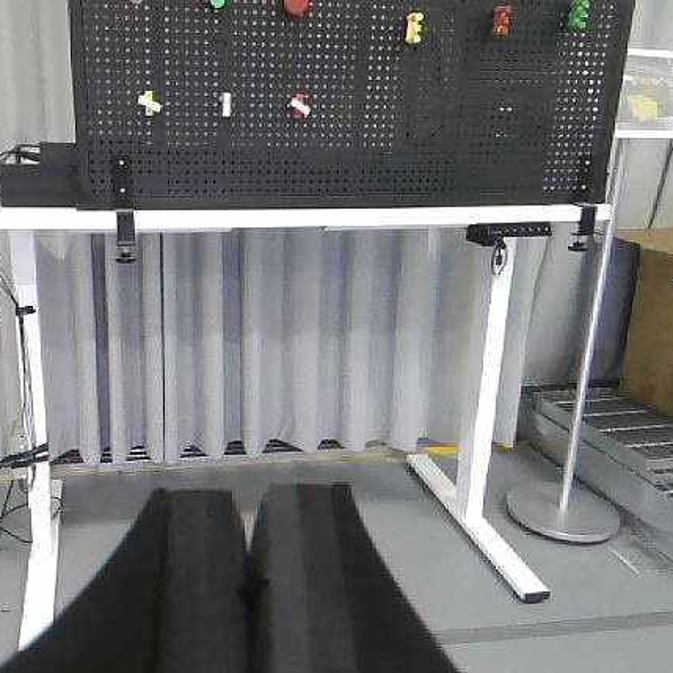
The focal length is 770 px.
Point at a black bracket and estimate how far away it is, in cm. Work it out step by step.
Pixel: (118, 163)
Edges: (120, 155), (127, 262)
Size in the image = sqrt((127 - 120)**2 + (262 - 155)**2) = 107 px
Actual size ~ 17.6 cm
Distance from the camera = focal length * actual size / size in the image = 770 * 17.6 / 107 = 126.7 cm
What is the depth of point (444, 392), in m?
2.34
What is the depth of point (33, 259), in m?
1.52
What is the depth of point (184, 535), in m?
0.10
